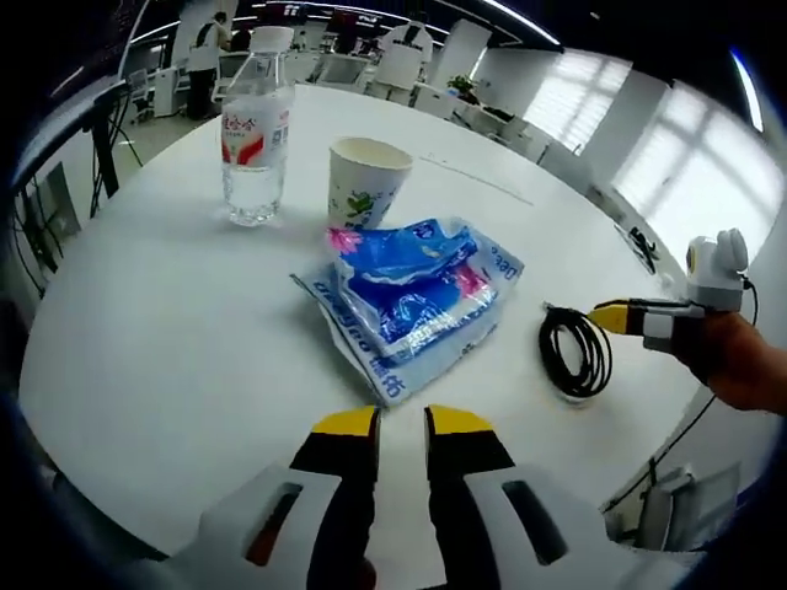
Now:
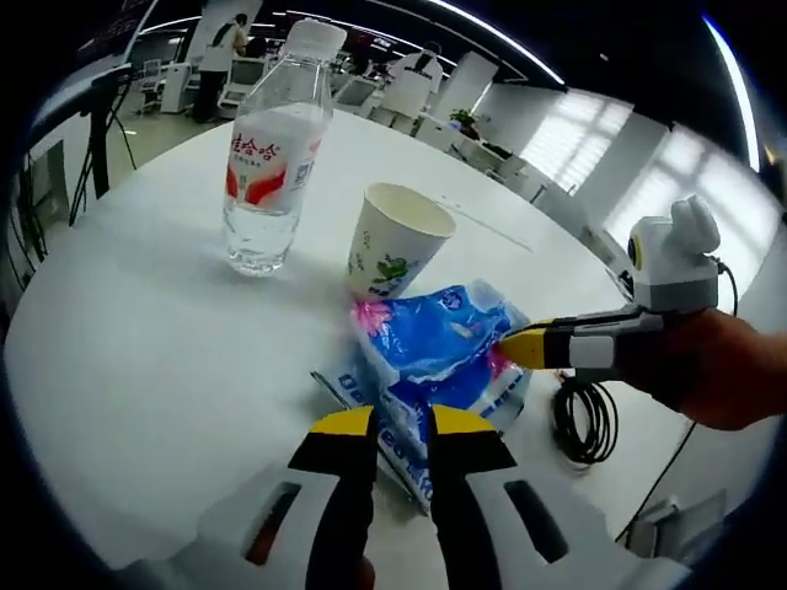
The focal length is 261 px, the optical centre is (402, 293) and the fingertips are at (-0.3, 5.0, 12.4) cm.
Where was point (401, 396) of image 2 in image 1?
[366, 298]
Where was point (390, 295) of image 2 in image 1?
[364, 227]
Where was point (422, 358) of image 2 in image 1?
[384, 266]
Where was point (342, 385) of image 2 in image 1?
[317, 289]
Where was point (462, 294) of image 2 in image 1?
[435, 226]
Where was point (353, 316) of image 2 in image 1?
[325, 238]
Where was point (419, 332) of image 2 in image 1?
[388, 252]
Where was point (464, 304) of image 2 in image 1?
[436, 234]
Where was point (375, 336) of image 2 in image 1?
[347, 254]
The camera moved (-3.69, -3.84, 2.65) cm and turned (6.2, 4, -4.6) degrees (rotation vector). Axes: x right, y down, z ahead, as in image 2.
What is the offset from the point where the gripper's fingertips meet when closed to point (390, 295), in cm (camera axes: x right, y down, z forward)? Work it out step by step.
Same point in image 1: (364, 227)
Lens distortion: small
With the camera's turn undone = (364, 227) rotated by (-6.2, -4, 4.6) degrees = (350, 252)
Shift in y = 252 − 295 = -43 px
Pixels from centre = 252 − 293 = -41 px
Depth = (focal length × move down − pixels from centre × move ahead) / shift = (261 × (-3.84) − (-41) × 2.65) / (-43) = (-1002.24 − (-108.65)) / (-43) = -893.59 / (-43) = 20.8 cm
Right of the camera = (x − centre x) × depth / focal length = (390 − 402) × 20.8 / 261 = -1.0 cm
Down from the camera = (y − centre y) × depth / focal length = (295 − 293) × 20.8 / 261 = 0.2 cm
Offset = (right, down, depth) − fingertips = (-1.0, 0.2, 20.8) − (-0.3, 5.0, 12.4) = (-0.7, -4.8, 8.4) cm
Between the fingers? no
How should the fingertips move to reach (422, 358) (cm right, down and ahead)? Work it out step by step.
Same point in image 1: (384, 266)
Lens distortion: small
With the camera's turn undone = (384, 266) rotated by (-6.2, -4, 4.6) degrees = (367, 292)
Shift in y = 292 − 358 = -66 px
Pixels from centre = 292 − 293 = -1 px
Depth = (focal length × move down − pixels from centre × move ahead) / shift = (261 × (-3.84) − (-1) × 2.65) / (-66) = (-1002.24 − (-2.65)) / (-66) = -999.59 / (-66) = 15.1 cm
Right of the camera = (x − centre x) × depth / focal length = (422 − 402) × 15.1 / 261 = 1.2 cm
Down from the camera = (y − centre y) × depth / focal length = (358 − 293) × 15.1 / 261 = 3.8 cm
Offset = (right, down, depth) − fingertips = (1.2, 3.8, 15.1) − (-0.3, 5.0, 12.4) = (1.5, -1.2, 2.7) cm
Between the fingers? no
